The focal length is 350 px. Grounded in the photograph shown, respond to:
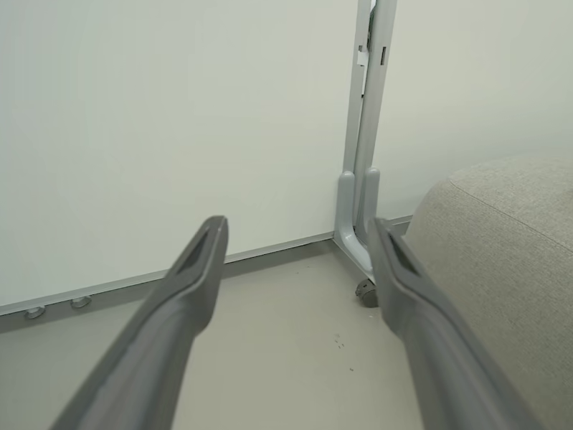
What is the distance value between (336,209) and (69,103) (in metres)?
0.571

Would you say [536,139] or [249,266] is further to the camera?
[536,139]

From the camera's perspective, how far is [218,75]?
59.9 centimetres

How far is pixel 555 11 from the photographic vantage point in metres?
0.818

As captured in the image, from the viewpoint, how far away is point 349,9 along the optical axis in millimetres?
634

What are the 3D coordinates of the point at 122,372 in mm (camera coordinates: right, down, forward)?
(-29, 28, 62)

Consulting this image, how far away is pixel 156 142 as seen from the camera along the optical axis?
24.01 inches

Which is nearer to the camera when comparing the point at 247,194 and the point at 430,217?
the point at 430,217

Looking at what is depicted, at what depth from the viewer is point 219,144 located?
65.8 centimetres

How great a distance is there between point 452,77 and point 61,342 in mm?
994

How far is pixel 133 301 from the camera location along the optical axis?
2.506 ft

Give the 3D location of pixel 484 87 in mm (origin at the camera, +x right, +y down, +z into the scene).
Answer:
(482, -311, 843)

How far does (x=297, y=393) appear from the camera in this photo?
59.5 centimetres

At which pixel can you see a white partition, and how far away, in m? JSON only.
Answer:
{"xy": [115, 105], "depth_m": 0.558}

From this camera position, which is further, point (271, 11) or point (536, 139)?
point (536, 139)

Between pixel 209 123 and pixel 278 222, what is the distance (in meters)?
0.274

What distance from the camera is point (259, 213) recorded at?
76.4 centimetres

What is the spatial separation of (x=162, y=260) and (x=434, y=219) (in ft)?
1.718
